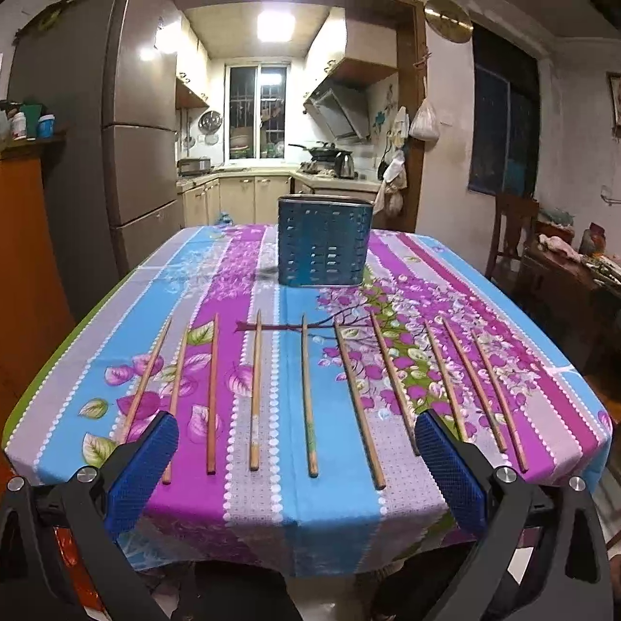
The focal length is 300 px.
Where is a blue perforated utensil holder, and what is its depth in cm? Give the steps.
Pixel: (324, 242)
Opposite edges: (278, 240), (368, 242)
Span in the image = sqrt((368 - 278)^2 + (242 - 240)^2) = 90 px
True span ≈ 14.4 cm
Depth = focal length * true span / span in the image = 300 * 14.4 / 90 = 48.0 cm
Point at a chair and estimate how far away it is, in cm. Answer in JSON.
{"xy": [510, 225], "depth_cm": 156.1}
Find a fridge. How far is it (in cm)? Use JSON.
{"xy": [138, 144], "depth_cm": 79.6}
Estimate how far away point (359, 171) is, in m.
2.30
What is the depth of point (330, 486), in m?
0.20
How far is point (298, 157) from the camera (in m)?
3.21
